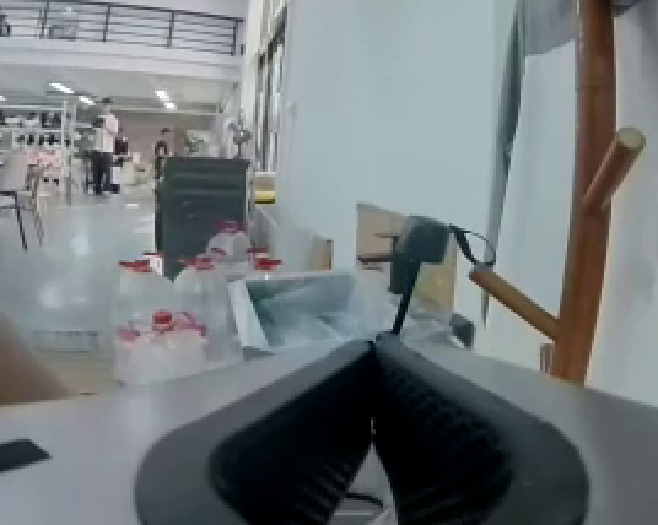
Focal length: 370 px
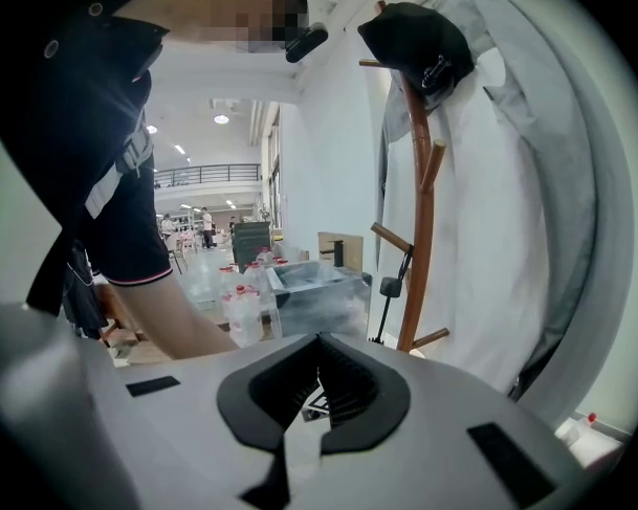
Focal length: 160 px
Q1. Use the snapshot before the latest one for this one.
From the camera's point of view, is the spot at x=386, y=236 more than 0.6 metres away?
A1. yes

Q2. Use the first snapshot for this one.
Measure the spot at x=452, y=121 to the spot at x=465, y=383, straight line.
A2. 0.89 metres

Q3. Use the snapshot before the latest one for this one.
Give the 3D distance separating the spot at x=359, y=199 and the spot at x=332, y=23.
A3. 0.99 metres

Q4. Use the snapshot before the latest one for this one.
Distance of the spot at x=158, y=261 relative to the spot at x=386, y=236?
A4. 1.12 metres

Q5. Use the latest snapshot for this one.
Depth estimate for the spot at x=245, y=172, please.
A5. 5.31 metres

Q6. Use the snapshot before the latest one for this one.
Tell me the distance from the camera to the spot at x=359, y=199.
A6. 1.42 metres

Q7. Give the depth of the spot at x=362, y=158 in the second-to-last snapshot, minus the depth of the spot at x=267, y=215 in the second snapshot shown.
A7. -3.28 metres

